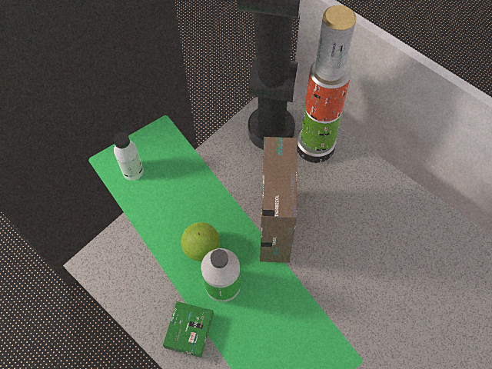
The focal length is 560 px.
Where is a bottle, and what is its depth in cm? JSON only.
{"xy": [221, 274], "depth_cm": 96.7}
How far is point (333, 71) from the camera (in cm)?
96.5
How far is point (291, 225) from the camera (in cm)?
94.6
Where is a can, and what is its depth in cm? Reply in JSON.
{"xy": [326, 95], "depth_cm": 101.1}
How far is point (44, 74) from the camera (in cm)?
124.4
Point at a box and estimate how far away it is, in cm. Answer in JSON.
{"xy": [188, 329], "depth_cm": 101.5}
